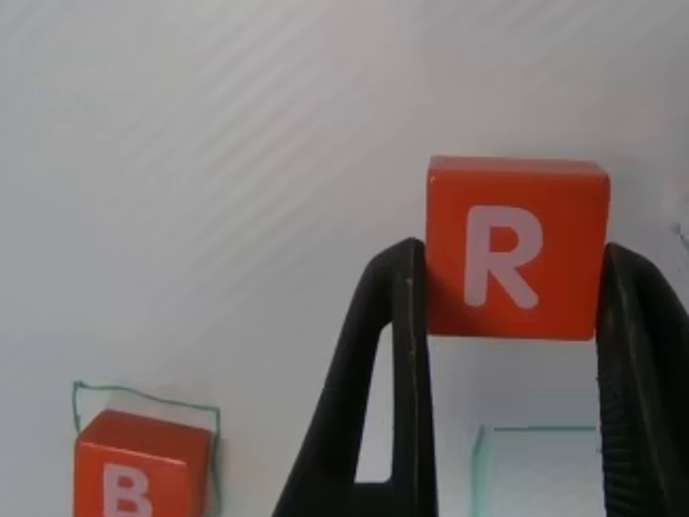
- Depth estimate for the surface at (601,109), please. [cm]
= 14.7
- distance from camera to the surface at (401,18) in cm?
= 15.0
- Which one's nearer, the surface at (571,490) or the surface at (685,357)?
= surface at (685,357)
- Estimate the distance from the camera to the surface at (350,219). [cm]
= 16.6
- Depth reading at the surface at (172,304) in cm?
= 18.1
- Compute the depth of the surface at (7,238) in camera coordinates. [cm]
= 18.3
